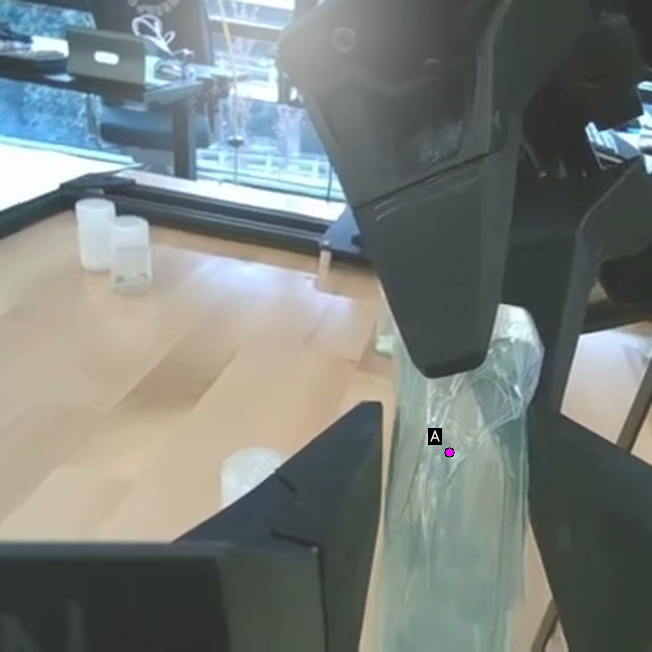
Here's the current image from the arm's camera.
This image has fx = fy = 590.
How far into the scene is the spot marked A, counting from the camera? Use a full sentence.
The spot marked A sits 97 mm from the camera.
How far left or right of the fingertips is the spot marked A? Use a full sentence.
Compared with the fingertips, the spot marked A sits off to the side by 2 mm left.
